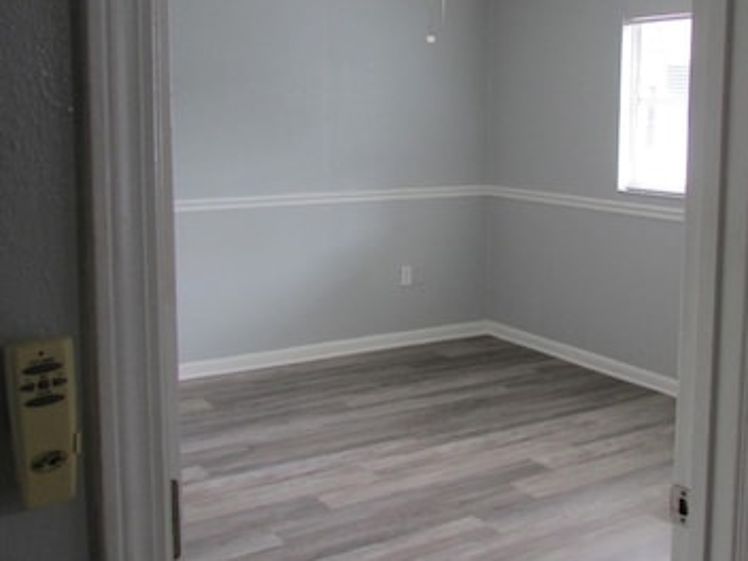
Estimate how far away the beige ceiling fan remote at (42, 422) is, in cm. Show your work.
Edges: (37, 339), (50, 505)
True span ≈ 13.5 cm
Span in pixels = √((50 − 37)² + (505 − 339)²) = 167 px
Focal length ≈ 880 px
Depth = focal length × true span ÷ span in pixels = 880 × 13.5 ÷ 167 = 71.1 cm
